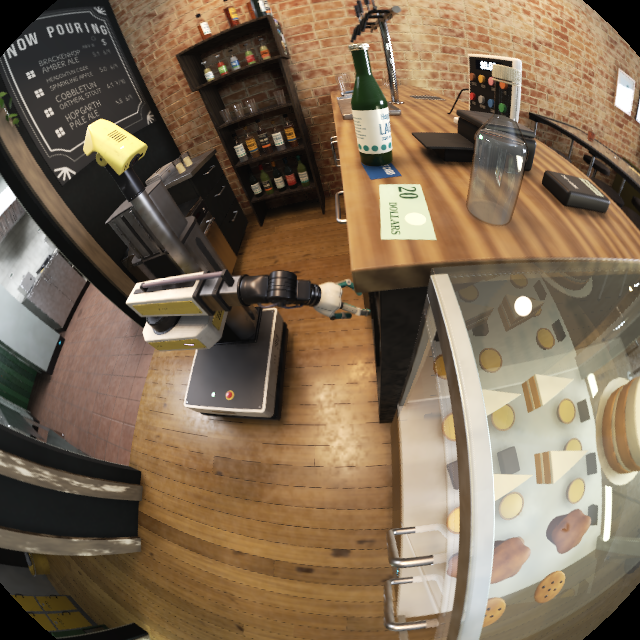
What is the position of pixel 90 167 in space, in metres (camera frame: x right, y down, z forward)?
(-1.472, -0.978, 0.890)

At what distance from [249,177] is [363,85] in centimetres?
211.0

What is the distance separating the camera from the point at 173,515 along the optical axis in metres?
0.987

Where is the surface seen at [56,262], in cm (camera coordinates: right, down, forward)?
(-404.4, -88.3, 220.8)

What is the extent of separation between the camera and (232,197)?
187.6 cm

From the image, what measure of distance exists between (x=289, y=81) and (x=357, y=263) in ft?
6.200

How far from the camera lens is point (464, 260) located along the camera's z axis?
23.1cm

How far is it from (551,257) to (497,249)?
3.29 inches

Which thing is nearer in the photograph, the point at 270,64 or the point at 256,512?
the point at 256,512

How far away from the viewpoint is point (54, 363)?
2.084 m

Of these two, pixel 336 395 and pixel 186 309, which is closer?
pixel 186 309

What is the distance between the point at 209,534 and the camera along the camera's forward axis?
91.4 cm

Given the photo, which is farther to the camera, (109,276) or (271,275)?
(109,276)

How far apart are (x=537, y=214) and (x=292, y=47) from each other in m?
2.140

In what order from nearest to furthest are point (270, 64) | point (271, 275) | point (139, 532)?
point (271, 275), point (139, 532), point (270, 64)

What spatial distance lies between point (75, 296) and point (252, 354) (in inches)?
153.13

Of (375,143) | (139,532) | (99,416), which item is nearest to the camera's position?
(375,143)

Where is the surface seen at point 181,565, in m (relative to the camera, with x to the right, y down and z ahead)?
(-0.821, 1.454, 0.789)

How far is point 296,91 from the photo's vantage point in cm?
139.6

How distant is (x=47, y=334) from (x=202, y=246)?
362.7 centimetres

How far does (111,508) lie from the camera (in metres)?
0.817

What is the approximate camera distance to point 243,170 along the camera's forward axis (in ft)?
6.139

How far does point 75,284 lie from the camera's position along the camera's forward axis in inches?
102.70
